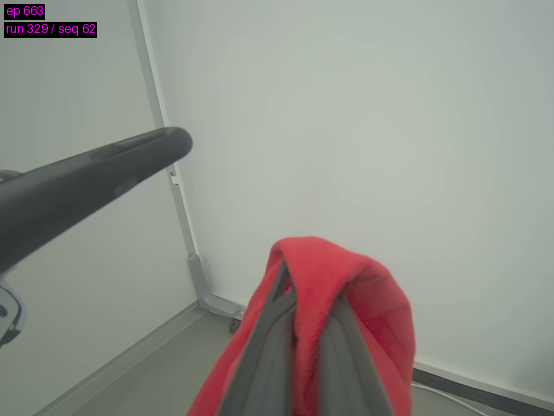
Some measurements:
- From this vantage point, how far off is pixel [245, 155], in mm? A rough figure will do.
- 759 mm
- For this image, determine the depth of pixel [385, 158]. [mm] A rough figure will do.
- 554 mm
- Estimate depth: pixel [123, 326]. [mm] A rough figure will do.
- 813 mm
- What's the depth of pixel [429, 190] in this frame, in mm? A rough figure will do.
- 523 mm
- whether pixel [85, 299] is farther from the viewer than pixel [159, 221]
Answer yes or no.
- no
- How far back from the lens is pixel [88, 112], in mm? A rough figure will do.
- 711 mm
